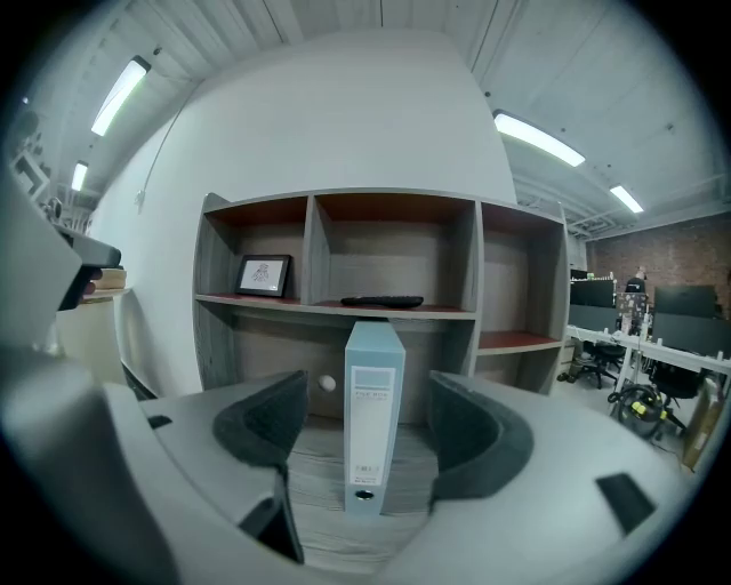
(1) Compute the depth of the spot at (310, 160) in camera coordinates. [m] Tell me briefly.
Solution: Estimated at 0.429 m.
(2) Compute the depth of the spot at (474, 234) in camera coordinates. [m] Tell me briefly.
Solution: Estimated at 0.272 m.
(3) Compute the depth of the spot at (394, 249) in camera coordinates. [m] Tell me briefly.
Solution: Estimated at 0.403 m.
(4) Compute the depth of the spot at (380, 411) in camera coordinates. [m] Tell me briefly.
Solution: Estimated at 0.152 m.
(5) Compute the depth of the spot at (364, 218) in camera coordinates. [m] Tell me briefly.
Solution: Estimated at 0.390 m.
